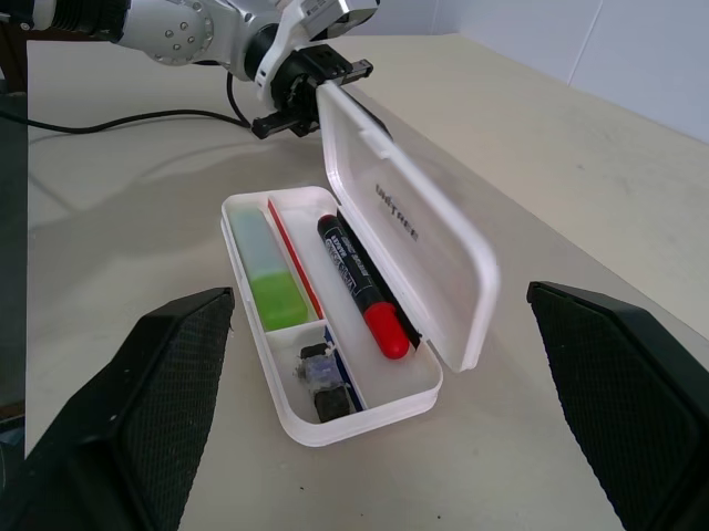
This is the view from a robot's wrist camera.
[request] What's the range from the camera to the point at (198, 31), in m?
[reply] 0.316 m
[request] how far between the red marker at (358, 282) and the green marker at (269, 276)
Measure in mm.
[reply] 56 mm
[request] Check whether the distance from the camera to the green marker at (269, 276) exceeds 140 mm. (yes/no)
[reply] yes
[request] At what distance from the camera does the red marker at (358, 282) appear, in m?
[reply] 0.280 m
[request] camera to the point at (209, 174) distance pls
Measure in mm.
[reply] 387 mm
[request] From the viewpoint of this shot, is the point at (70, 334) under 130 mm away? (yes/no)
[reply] no
